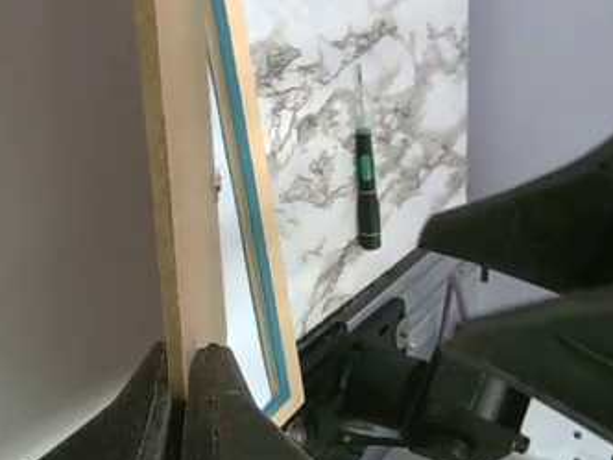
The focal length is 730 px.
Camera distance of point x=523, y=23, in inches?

roughly 28.9in

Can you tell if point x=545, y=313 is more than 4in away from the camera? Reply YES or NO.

YES

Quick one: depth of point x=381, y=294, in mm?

roughly 659mm

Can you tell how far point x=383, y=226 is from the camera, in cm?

roughly 64.7cm

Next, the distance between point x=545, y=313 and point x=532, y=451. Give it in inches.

roughly 11.6in

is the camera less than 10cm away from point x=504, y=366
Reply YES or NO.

NO

